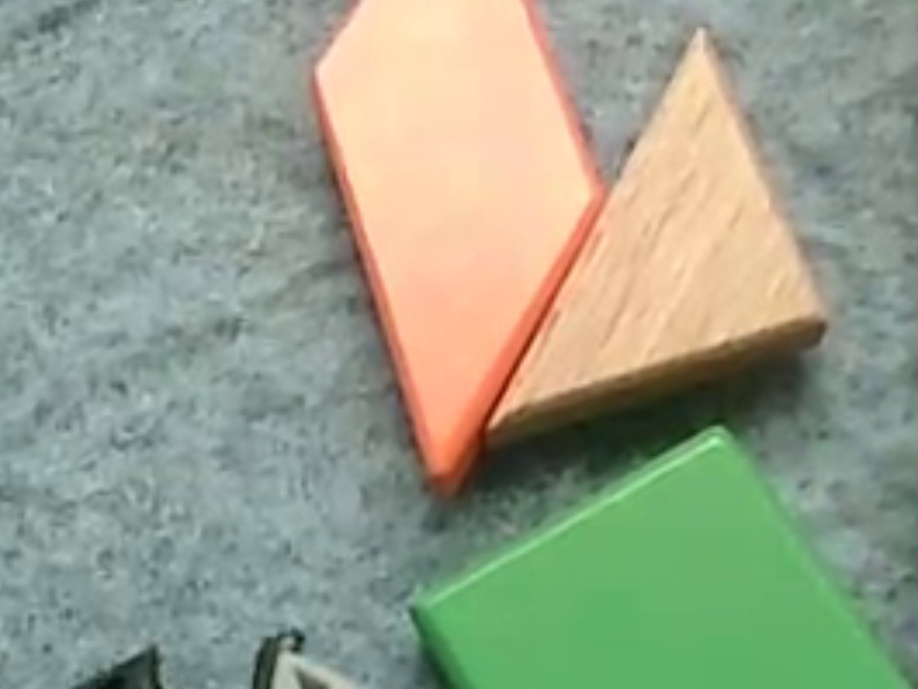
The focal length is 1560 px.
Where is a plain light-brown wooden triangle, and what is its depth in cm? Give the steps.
Location: (684, 289)
Endpoints: (591, 234), (803, 345)
Size in pixels = √((803 - 591)² + (345 - 234)²) = 239 px
Actual size ≈ 2.3 cm
Depth = focal length × actual size / size in pixels = 1560 × 2.3 / 239 = 15.0 cm
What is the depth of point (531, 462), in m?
0.16
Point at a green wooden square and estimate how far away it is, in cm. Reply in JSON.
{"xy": [670, 669], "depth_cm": 14.3}
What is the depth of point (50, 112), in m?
0.18
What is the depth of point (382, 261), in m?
0.16
